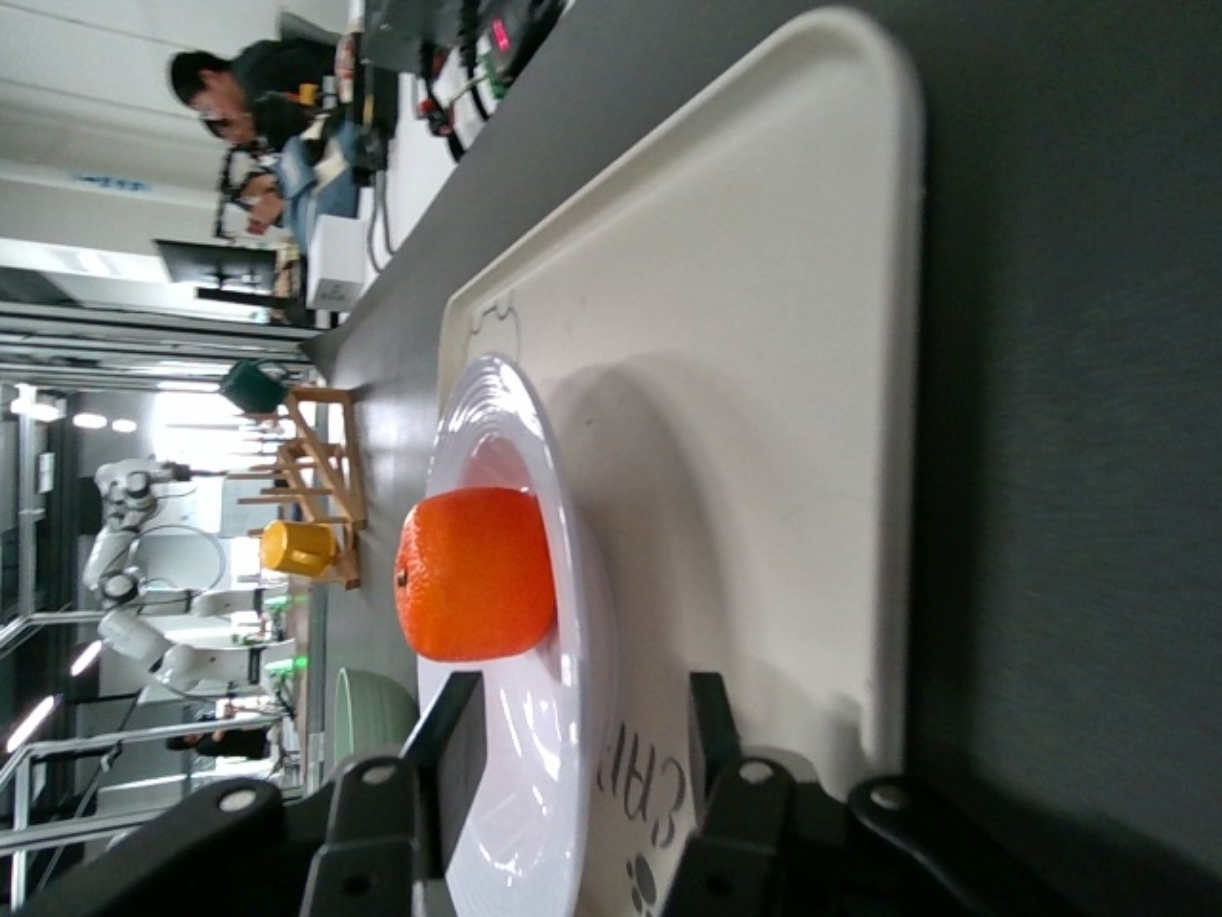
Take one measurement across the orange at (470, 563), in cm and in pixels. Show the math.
Actual span ≈ 6.2 cm
Opposite edges: (461, 489), (482, 657)
Apparent span = √((482 − 461)² + (657 − 489)²) = 169 px
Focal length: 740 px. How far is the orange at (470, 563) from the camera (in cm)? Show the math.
Depth = focal length × actual span ÷ apparent span = 740 × 6.2 ÷ 169 = 27.1 cm
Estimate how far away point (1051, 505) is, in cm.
11.4
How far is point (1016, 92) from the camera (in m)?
0.122
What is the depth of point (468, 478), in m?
0.306
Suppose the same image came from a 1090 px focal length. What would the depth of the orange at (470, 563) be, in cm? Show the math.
Depth = focal length × actual span ÷ apparent span = 1090 × 6.2 ÷ 169 = 40.0 cm
